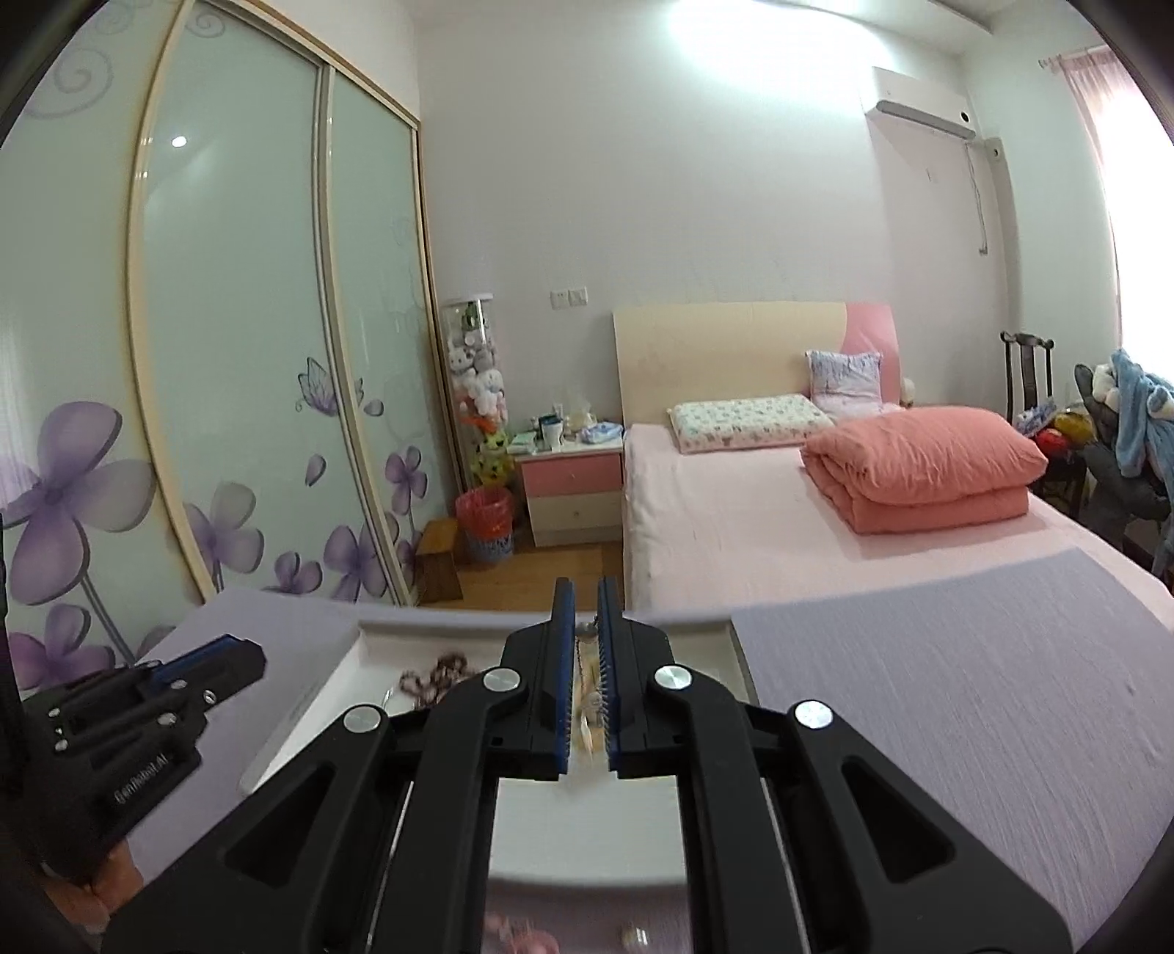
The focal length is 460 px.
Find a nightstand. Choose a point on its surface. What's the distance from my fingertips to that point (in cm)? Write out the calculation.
Where the fingertips would meet: pixel (590, 601), depth ≈ 12.9 cm
Nightstand: pixel (572, 485), depth ≈ 198.4 cm
Forward = object depth − fingertip depth = 198.4 − 12.9 = 185.5 cm
Right of the fingertips ≈ -6.3 cm
Down from the fingertips ≈ 0.3 cm
Distance = √(forward² + right² + down²) = √(185.5² + (-6.3)² + 0.3²) = 185.6 cm
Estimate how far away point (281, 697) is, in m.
0.304
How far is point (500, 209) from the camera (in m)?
1.944
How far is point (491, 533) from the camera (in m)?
1.944
